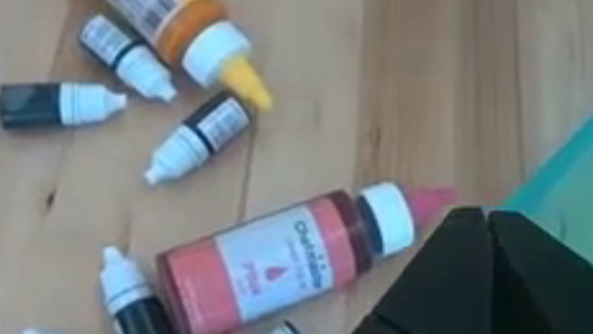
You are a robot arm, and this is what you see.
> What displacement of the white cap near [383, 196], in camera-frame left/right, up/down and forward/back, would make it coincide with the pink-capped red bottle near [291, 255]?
left: 3.4cm, down: 1.9cm, back: 2.2cm
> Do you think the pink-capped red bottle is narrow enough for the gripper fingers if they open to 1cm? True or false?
false
